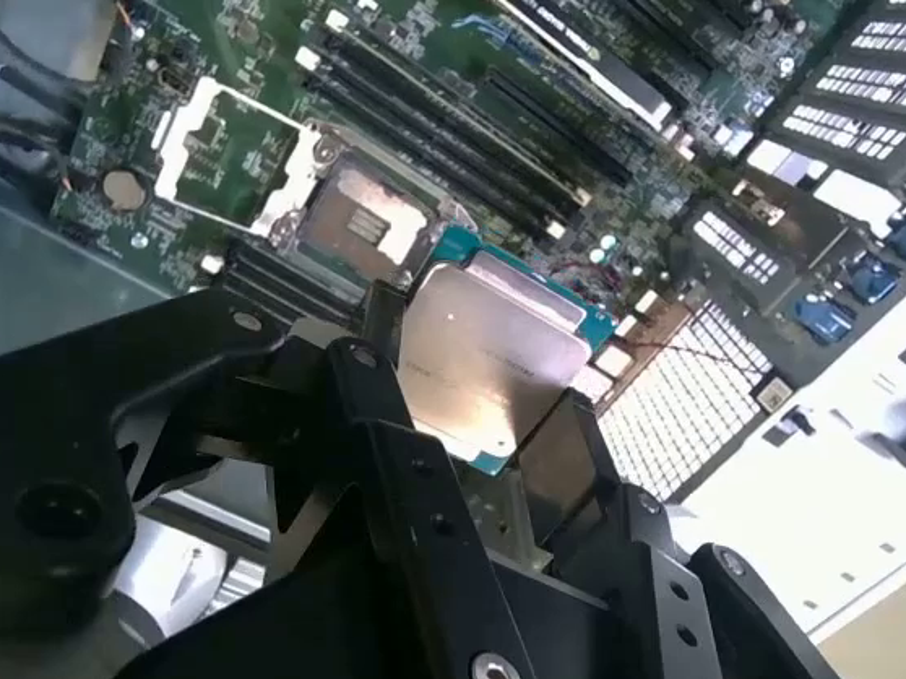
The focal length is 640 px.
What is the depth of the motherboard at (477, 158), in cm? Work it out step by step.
Physical size ≈ 34.2 cm
Opposite edges: (72, 158), (736, 158)
Size in pixels = 736 - 72 = 664 px
Distance = focal length × physical size / size in pixels = 640 × 34.2 / 664 = 33.0 cm
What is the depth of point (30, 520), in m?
0.061
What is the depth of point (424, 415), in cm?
15.1
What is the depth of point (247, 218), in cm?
34.2
